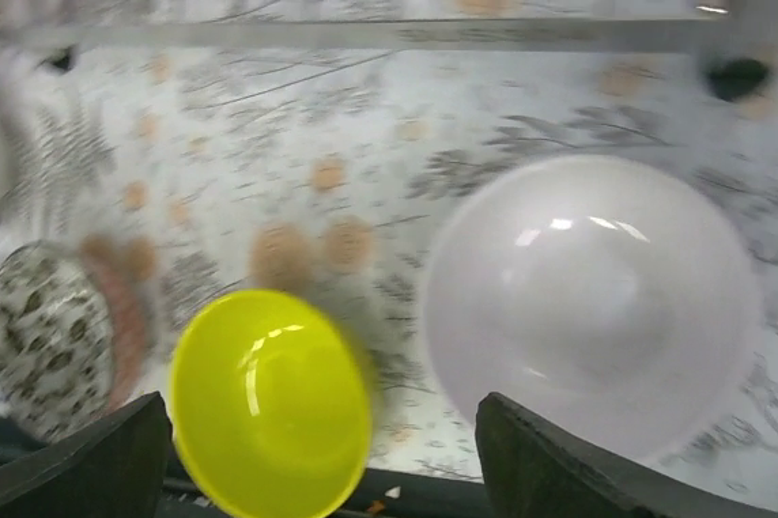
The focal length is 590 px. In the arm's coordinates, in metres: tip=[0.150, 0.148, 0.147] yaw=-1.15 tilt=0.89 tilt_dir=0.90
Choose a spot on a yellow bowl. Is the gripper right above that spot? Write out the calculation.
Yellow bowl: pixel (272, 374)
Where the gripper would land: (477, 342)
Error right in the picture: about -0.109 m
Error up in the picture: about -0.023 m
Picture right, in the arm's axes = (cos(yaw), sin(yaw)) = (cos(-1.15), sin(-1.15)) = (0.408, -0.913)
Picture up, in the arm's axes = (-sin(yaw), cos(yaw)) = (0.913, 0.408)
Move = error right * picture right + error up * picture up = -0.109 * (0.408, -0.913) + (-0.023) * (0.913, 0.408) = (-0.065, 0.090) m
Goal = tip + move = (0.150, 0.148) + (-0.065, 0.090) = (0.085, 0.238) m
Length of the move = sqrt((-0.065)^2 + 0.090^2) = 0.111 m
Lined up (within 0.02 m)? 0.111 >= 0.02, so no
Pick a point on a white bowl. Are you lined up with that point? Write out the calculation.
White bowl: pixel (592, 305)
Where the gripper would land: (477, 342)
Error right in the picture: about 0.048 m
Error up in the picture: about 0.018 m
Picture right, in the arm's axes = (cos(yaw), sin(yaw)) = (cos(-1.15), sin(-1.15)) = (0.408, -0.913)
Picture up, in the arm's axes = (-sin(yaw), cos(yaw)) = (0.913, 0.408)
Move = error right * picture right + error up * picture up = 0.048 * (0.408, -0.913) + 0.018 * (0.913, 0.408) = (0.036, -0.036) m
Goal = tip + move = (0.150, 0.148) + (0.036, -0.036) = (0.186, 0.112) m
Length of the move = sqrt(0.036^2 + (-0.036)^2) = 0.051 m
Lined up (within 0.02 m)? 0.051 >= 0.02, so no
